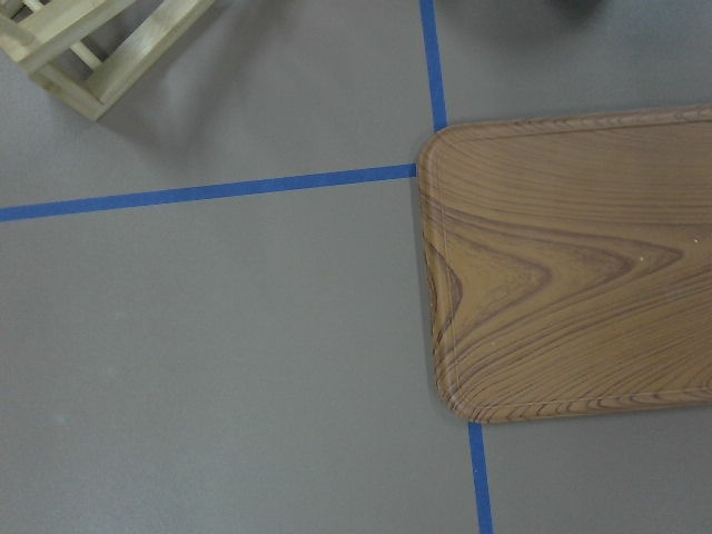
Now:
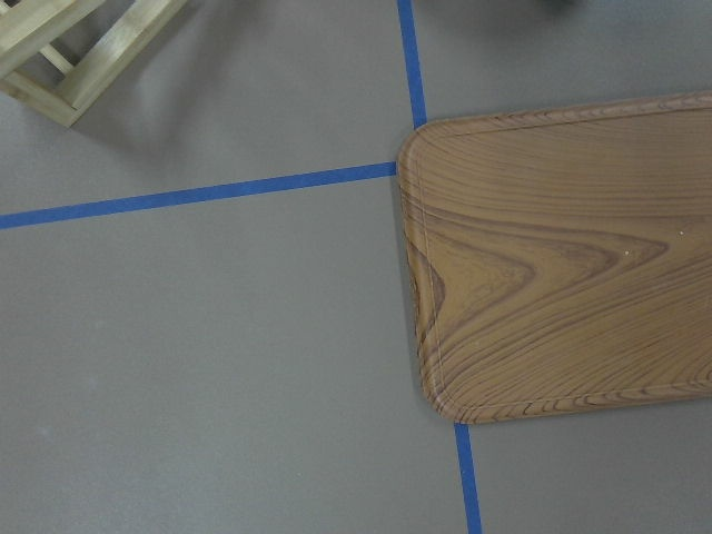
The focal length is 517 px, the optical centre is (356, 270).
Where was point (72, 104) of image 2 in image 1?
[100, 98]
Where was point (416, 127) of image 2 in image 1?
[437, 130]
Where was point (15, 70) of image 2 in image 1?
[49, 63]
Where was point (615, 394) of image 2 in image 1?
[628, 398]
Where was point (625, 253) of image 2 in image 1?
[640, 259]
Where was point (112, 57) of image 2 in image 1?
[141, 54]
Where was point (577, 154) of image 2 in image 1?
[595, 160]
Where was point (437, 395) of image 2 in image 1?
[452, 394]
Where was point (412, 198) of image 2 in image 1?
[431, 199]
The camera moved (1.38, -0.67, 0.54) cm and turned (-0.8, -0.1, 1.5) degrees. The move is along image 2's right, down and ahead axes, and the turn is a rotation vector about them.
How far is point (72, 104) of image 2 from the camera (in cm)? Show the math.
Same point in image 1: (100, 98)
Lens distortion: small
With the camera's turn undone = (100, 98) rotated by (0.8, 0.1, -1.5) degrees = (95, 97)
Parallax in x = 95 - 72 = 23 px
Pixels from centre = 95 - 356 = -261 px
Depth = (focal length × move right - pixels from centre × move ahead) / parallax = (517 × 1.38 - (-261) × 0.54) / 23 = (713.46 - (-140.94)) / 23 = 854.4 / 23 = 37.1 cm
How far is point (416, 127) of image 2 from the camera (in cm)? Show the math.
Same point in image 1: (437, 130)
Lens distortion: small
With the camera's turn undone = (437, 130) rotated by (0.8, 0.1, -1.5) degrees = (434, 120)
Parallax in x = 434 - 416 = 18 px
Pixels from centre = 434 - 356 = 78 px
Depth = (focal length × move right - pixels from centre × move ahead) / parallax = (517 × 1.38 - 78 × 0.54) / 18 = (713.46 - 42.12) / 18 = 671.34 / 18 = 37.3 cm
